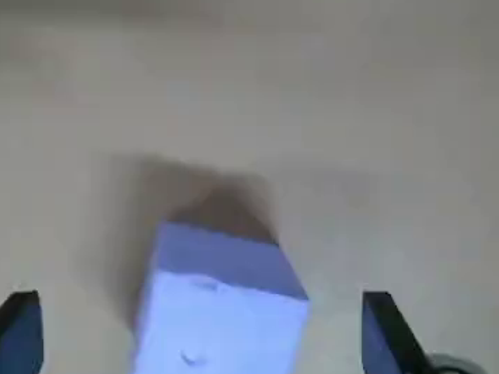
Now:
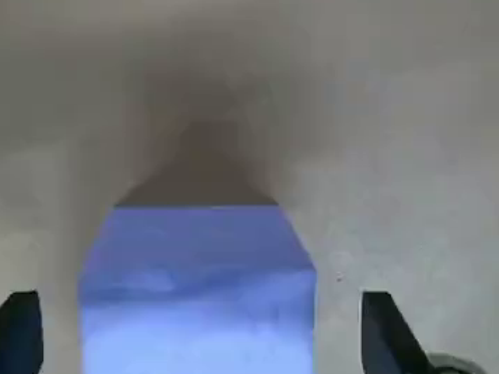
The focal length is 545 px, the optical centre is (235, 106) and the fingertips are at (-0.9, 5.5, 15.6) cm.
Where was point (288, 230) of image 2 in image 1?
[287, 267]
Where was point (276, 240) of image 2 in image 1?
[279, 272]
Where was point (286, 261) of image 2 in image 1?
[286, 289]
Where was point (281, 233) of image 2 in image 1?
[282, 268]
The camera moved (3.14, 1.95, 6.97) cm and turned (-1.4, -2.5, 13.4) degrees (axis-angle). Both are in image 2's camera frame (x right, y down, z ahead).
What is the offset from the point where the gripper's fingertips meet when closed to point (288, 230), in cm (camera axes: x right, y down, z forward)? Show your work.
Same point in image 1: (287, 267)
Lens distortion: small
Corrected for the turn = (287, 267) rotated by (1.4, 2.5, -13.4) degrees = (345, 235)
Shift in x = 345 - 288 = 57 px
Pixels from centre = 345 - 235 = 110 px
Depth = (focal length * move right - pixels from centre * move ahead) / shift = (545 * 3.14 - 110 * 6.97) / 57 = (1711.3 - 766.7) / 57 = 944.6 / 57 = 16.6 cm
Right of the camera = (x - centre x) * depth / focal length = (288 - 235) * 16.6 / 545 = 1.6 cm
Down from the camera = (y - centre y) * depth / focal length = (230 - 106) * 16.6 / 545 = 3.8 cm
Offset = (right, down, depth) - fingertips = (1.6, 3.8, 16.6) - (-0.9, 5.5, 15.6) = (2.5, -1.7, 1.0) cm
Would closing now pinch that exact spot? maybe
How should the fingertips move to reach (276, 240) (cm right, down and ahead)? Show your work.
Same point in image 1: (279, 272)
Lens distortion: small
Corrected for the turn = (279, 272) rotated by (1.4, 2.5, -13.4) degrees = (338, 241)
Shift in x = 338 - 276 = 62 px
Pixels from centre = 338 - 235 = 103 px
Depth = (focal length * move right - pixels from centre * move ahead) / shift = (545 * 3.14 - 103 * 6.97) / 62 = (1711.3 - 717.91) / 62 = 993.39 / 62 = 16.0 cm
Right of the camera = (x - centre x) * depth / focal length = (276 - 235) * 16.0 / 545 = 1.2 cm
Down from the camera = (y - centre y) * depth / focal length = (240 - 106) * 16.0 / 545 = 3.9 cm
Offset = (right, down, depth) - fingertips = (1.2, 3.9, 16.0) - (-0.9, 5.5, 15.6) = (2.1, -1.6, 0.4) cm
Would closing now pinch that exact spot? maybe
